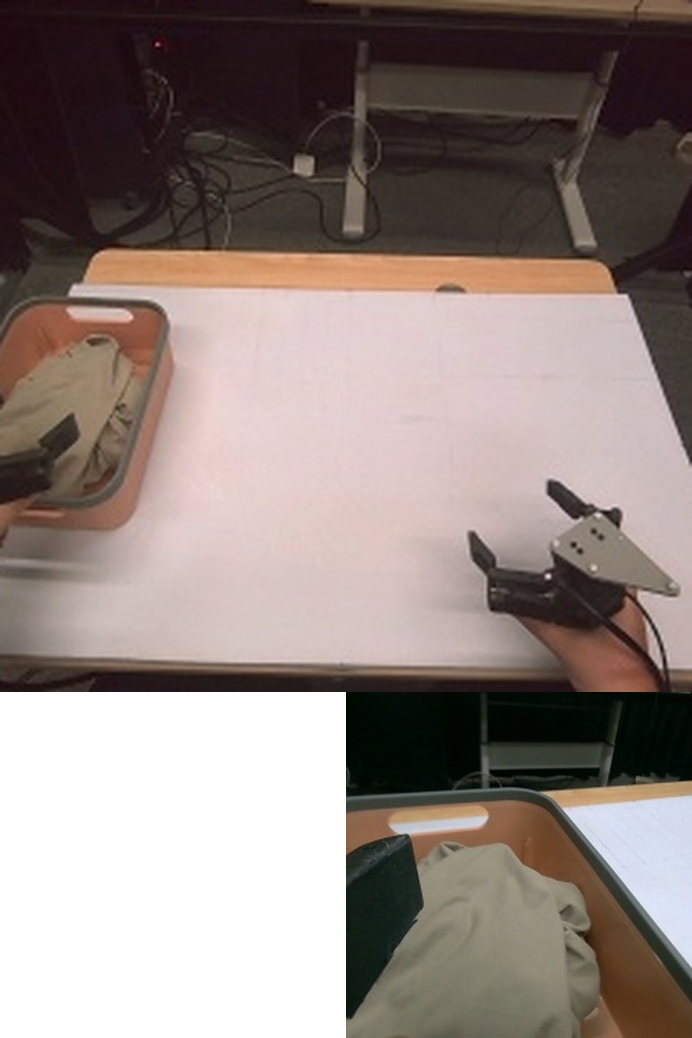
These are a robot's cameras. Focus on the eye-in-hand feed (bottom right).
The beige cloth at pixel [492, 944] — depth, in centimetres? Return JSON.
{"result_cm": 17.5}
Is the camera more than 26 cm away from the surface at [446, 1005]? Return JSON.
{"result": false}
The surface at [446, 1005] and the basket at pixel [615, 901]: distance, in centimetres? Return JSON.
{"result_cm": 11.3}
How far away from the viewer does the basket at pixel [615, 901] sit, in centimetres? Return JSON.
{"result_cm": 19.6}
